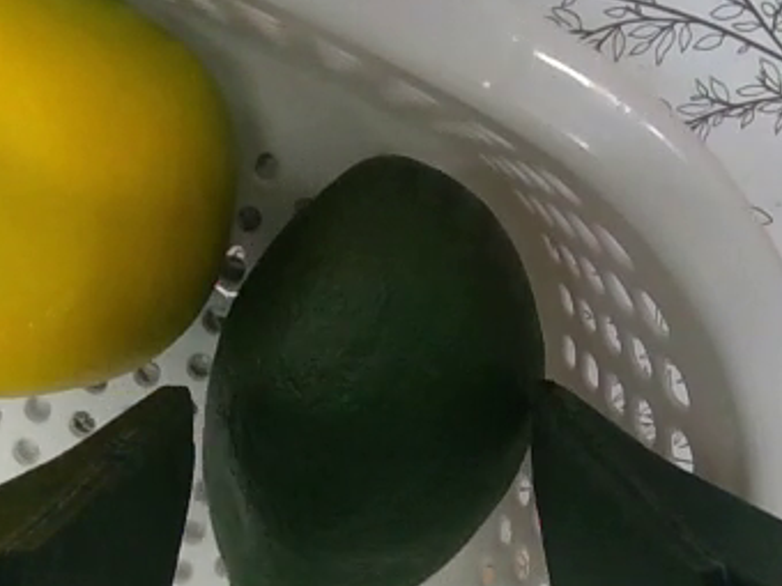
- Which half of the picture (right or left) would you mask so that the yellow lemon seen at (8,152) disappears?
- Left.
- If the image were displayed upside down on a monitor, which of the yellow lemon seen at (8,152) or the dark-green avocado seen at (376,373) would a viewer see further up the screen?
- The dark-green avocado.
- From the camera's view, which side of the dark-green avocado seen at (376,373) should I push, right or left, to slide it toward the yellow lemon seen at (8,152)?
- Right.
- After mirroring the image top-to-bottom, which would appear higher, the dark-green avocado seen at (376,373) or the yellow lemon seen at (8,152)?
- The dark-green avocado.
